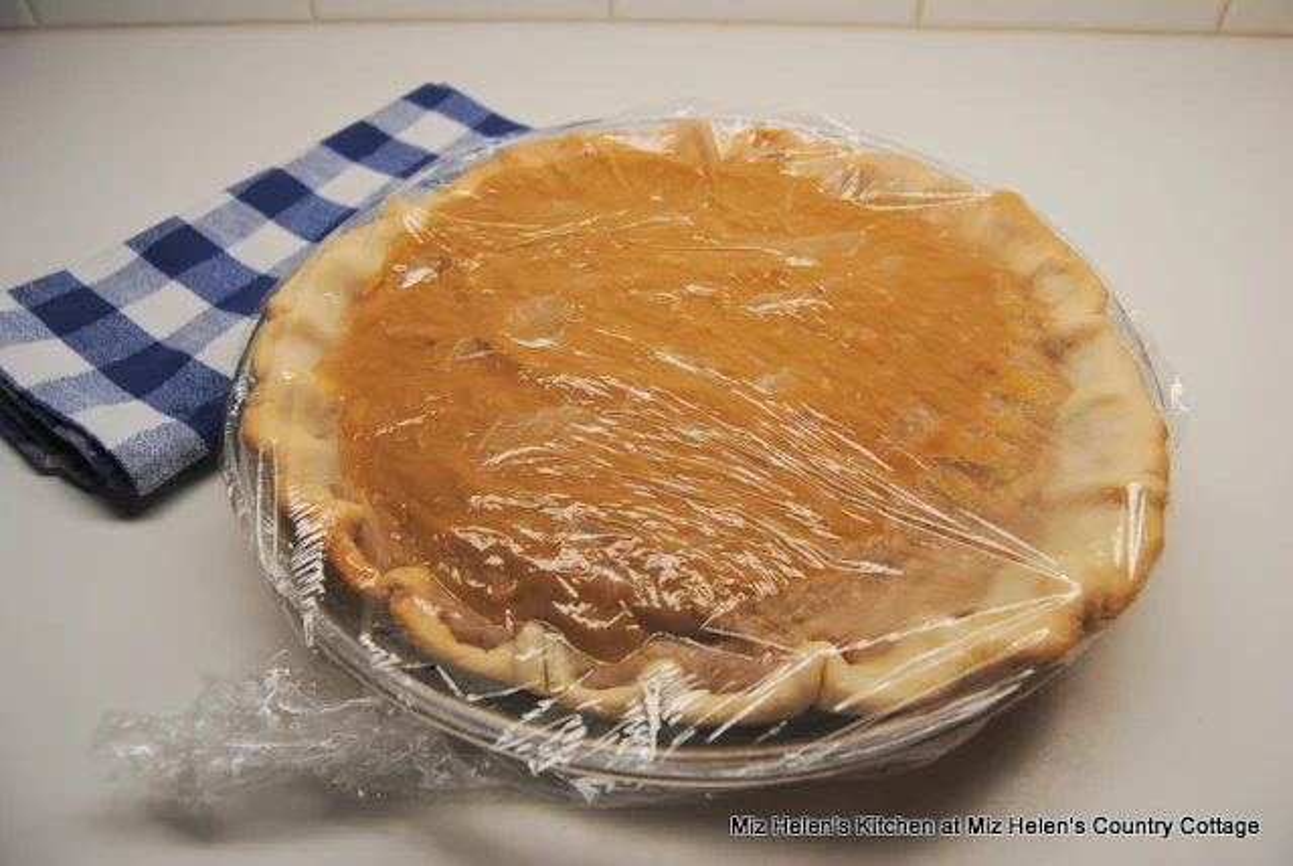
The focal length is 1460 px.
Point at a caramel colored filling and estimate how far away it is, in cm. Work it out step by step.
Location: (684, 393)
Opposite edges: (345, 405), (1061, 381)
Size in pixels = √((1061 - 345)² + (405 - 381)²) = 716 px
Physical size ≈ 20.3 cm
Distance = focal length × physical size / size in pixels = 1460 × 20.3 / 716 = 41.4 cm
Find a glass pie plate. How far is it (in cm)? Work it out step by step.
Location: (547, 719)
Opposite edges: (239, 516), (1024, 695)
Size in pixels = √((1024 - 239)² + (695 - 516)²) = 805 px
Physical size ≈ 18.9 cm
Distance = focal length × physical size / size in pixels = 1460 × 18.9 / 805 = 34.3 cm
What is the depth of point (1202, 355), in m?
0.499
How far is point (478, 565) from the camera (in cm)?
37.6
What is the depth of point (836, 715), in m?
0.342
